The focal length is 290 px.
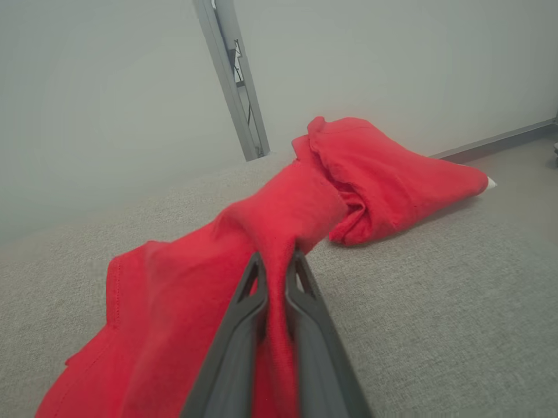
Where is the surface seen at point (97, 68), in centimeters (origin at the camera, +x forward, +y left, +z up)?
(57.9, 36.1, 28.0)

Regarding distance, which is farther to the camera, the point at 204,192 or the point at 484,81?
the point at 484,81

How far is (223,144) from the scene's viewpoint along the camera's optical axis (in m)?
0.707

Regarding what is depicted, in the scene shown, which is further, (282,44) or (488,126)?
(488,126)

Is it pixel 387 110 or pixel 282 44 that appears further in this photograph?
pixel 387 110

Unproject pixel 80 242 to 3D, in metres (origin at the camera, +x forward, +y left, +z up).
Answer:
(0.348, 0.248, -0.042)

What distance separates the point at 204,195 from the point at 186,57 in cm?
38.7

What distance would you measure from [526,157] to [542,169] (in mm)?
75

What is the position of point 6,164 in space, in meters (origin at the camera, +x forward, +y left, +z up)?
(0.607, 0.595, 0.098)

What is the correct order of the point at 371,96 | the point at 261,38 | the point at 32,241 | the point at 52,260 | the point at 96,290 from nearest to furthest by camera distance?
1. the point at 96,290
2. the point at 52,260
3. the point at 32,241
4. the point at 261,38
5. the point at 371,96

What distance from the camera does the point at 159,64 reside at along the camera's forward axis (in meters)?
0.603

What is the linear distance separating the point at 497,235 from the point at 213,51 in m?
0.610

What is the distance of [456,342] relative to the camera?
0.169 meters

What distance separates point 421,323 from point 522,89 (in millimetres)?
953

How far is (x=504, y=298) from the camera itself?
0.187 m

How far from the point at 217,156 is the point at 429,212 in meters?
0.563

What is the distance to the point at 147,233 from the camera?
329mm

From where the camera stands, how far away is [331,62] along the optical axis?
0.681 meters

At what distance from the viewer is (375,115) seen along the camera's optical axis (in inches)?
30.06

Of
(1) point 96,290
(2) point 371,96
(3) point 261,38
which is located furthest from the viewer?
(2) point 371,96

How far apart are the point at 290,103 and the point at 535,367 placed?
0.660 meters

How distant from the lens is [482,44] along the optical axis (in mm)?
722

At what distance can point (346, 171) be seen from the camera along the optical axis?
0.835ft
